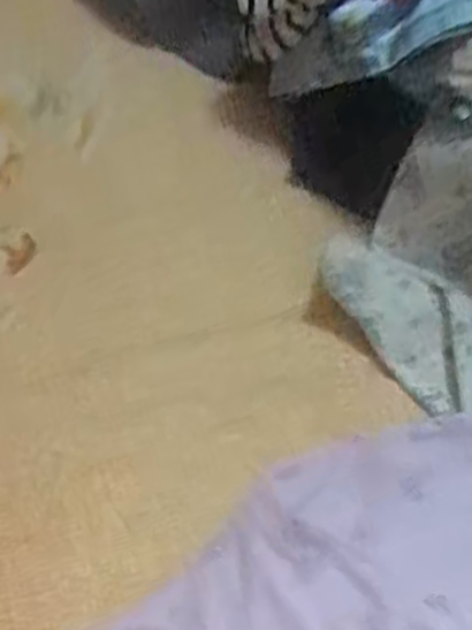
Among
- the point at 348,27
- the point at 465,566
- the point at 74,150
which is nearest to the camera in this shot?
the point at 465,566

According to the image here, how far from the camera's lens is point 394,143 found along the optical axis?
1.480 ft

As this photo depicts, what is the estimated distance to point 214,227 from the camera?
18.90 inches

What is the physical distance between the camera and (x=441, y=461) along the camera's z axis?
1.298 ft

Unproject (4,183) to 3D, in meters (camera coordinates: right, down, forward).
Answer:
(-0.127, -0.070, 0.505)

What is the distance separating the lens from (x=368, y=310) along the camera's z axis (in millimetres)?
432

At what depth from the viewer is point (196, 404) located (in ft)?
1.365

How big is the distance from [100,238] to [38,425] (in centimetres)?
11.5

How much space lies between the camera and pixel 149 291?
0.444 m

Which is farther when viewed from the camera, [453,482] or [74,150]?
[74,150]

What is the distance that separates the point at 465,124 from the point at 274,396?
0.155 meters

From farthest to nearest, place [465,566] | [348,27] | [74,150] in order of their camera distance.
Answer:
[74,150] → [348,27] → [465,566]

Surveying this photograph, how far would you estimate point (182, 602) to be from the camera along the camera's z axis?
35.4cm

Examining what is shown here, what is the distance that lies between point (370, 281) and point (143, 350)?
115 mm

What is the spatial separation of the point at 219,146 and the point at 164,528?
22.8cm

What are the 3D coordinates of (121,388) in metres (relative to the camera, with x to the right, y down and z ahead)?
(-0.054, 0.035, 0.413)

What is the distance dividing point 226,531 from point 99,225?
18.6 cm

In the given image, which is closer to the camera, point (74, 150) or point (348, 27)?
point (348, 27)

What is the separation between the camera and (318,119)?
481 millimetres

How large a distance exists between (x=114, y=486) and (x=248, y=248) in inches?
6.01

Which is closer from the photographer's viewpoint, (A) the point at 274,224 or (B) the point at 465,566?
(B) the point at 465,566

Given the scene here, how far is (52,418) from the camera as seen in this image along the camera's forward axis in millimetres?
404

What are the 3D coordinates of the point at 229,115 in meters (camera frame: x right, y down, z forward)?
(-0.003, -0.110, 0.521)
